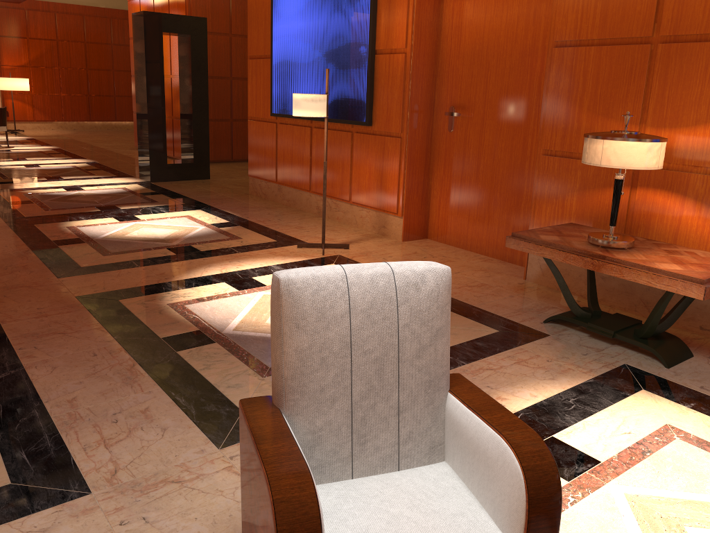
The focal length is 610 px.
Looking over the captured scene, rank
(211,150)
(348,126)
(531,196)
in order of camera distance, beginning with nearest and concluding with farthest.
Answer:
(531,196) < (348,126) < (211,150)

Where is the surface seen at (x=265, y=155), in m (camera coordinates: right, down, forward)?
(-1.19, -1.15, 8.19)

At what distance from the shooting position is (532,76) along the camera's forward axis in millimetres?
5203

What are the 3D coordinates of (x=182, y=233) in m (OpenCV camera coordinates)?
(-1.76, -0.09, 6.27)

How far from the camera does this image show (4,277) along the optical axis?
183 inches

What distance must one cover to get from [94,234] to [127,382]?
340 centimetres

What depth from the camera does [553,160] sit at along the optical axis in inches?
185

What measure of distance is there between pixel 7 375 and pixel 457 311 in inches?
108

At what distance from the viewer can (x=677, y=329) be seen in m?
4.12

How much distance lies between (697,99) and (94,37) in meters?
19.2

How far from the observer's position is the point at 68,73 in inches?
744

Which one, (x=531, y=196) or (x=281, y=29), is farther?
(x=281, y=29)

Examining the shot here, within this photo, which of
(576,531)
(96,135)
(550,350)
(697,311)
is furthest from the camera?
(96,135)

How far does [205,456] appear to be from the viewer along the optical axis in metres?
2.50

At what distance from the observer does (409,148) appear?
6064 mm

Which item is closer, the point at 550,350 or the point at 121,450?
the point at 121,450

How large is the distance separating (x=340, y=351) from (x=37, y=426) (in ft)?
5.61

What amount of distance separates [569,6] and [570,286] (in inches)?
81.8

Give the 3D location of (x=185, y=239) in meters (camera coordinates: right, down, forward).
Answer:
(-1.66, -0.02, 6.02)

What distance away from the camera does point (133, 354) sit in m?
3.42

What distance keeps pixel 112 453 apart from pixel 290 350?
125 cm

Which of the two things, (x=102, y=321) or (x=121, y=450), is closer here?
(x=121, y=450)

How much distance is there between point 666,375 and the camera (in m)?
3.41
